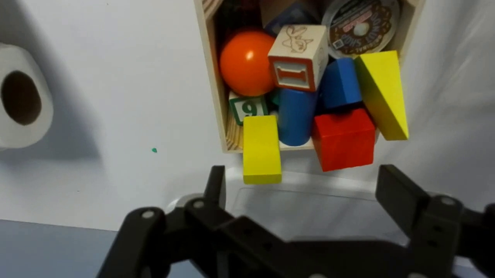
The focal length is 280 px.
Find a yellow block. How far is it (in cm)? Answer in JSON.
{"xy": [377, 65], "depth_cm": 18.1}
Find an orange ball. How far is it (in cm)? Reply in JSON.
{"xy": [244, 64], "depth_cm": 19.1}
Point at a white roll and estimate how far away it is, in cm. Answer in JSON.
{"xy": [26, 102], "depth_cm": 24.9}
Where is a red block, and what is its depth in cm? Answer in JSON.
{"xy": [342, 135], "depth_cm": 20.0}
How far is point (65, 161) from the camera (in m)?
0.346
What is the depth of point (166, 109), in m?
0.290
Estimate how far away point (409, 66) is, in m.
0.255
